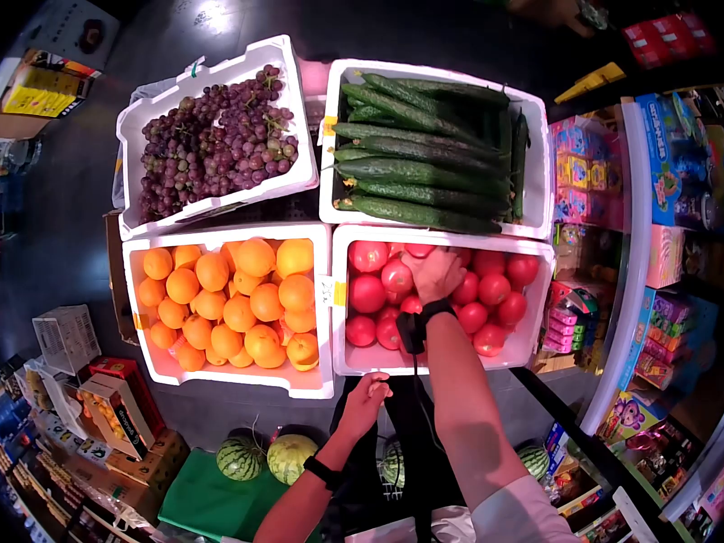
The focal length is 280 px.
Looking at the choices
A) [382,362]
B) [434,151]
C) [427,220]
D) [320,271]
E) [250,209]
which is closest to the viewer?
[434,151]

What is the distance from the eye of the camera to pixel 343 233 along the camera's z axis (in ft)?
1.548

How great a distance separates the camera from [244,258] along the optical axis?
518mm

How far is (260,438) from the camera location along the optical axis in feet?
3.672

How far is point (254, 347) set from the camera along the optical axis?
53.4cm

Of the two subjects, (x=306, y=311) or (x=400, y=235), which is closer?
(x=400, y=235)

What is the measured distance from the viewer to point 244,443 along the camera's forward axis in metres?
1.039

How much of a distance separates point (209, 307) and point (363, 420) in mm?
408

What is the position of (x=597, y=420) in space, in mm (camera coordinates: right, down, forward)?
(438, 273, 319)

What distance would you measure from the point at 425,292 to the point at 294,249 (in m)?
0.267

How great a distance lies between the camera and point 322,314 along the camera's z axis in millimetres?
517

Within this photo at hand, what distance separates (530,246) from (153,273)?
32.27 inches

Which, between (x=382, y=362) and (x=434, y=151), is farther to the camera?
(x=382, y=362)

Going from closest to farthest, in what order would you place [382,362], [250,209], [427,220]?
[427,220]
[382,362]
[250,209]

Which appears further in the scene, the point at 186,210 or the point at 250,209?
the point at 250,209

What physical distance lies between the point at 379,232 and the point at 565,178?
45.4 centimetres

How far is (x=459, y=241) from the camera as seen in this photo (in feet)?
1.595

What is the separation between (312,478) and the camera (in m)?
0.322

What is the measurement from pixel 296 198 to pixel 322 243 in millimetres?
484

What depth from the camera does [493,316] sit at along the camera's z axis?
565 mm

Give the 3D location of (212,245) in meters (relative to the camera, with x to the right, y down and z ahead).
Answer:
(-0.376, -0.069, 0.626)

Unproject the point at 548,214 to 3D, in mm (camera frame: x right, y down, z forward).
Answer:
(404, -129, 499)

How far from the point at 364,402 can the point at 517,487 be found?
0.287m
